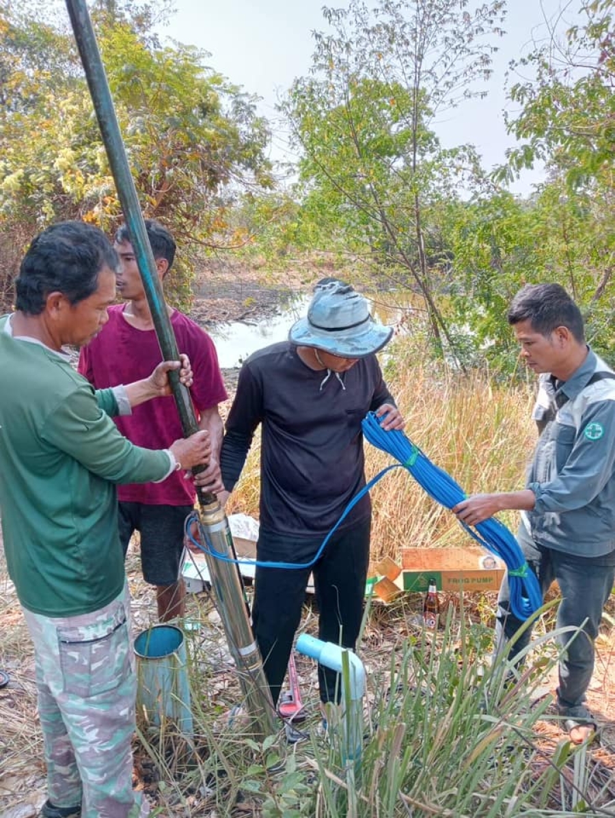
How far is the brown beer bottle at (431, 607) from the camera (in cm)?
308.6
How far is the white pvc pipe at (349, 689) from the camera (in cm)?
149.4
